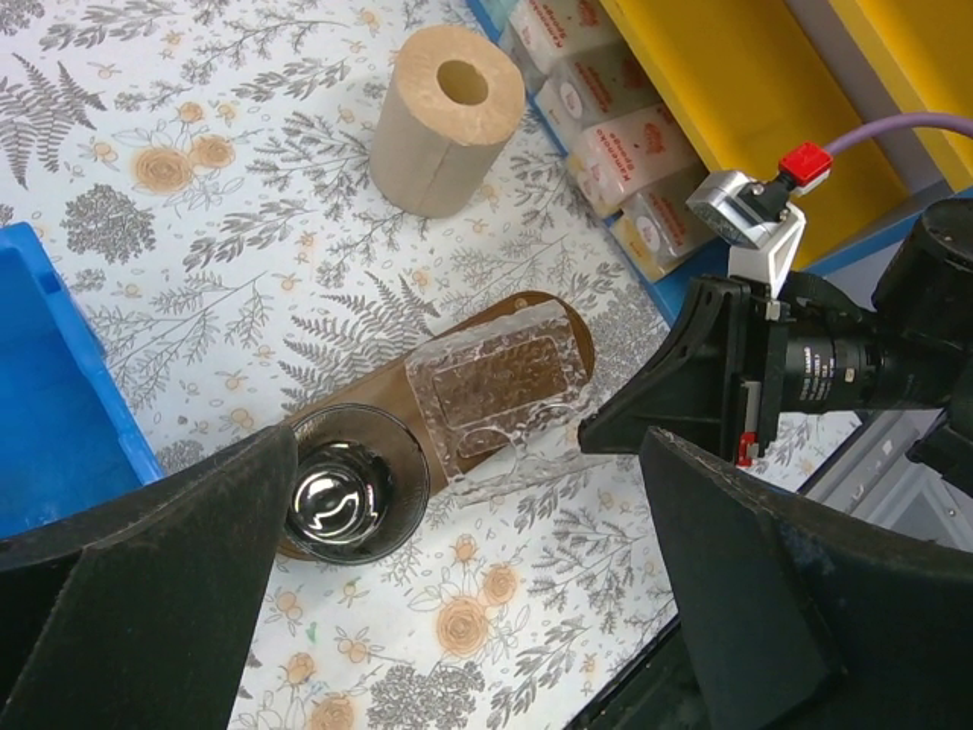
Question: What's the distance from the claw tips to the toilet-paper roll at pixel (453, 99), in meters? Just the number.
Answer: 0.395

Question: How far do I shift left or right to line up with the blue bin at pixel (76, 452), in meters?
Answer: left: 0.256

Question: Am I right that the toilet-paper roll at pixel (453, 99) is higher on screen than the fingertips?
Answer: yes

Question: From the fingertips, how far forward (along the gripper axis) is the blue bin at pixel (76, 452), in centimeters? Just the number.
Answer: 11.9

